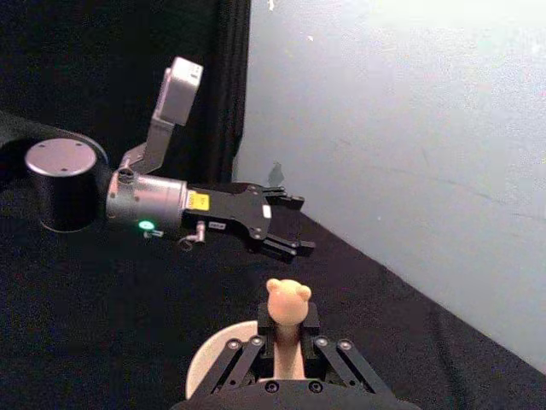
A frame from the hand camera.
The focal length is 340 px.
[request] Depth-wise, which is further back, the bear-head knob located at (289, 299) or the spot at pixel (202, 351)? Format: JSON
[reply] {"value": "spot at pixel (202, 351)"}
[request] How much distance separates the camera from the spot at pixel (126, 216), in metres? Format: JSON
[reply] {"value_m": 0.339}
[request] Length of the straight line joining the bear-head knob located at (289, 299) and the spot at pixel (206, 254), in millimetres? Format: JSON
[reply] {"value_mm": 420}
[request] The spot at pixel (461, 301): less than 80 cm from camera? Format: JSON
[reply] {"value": true}
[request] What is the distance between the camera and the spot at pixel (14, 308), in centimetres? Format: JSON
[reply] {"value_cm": 37.3}
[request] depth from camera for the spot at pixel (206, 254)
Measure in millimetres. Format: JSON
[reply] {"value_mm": 542}
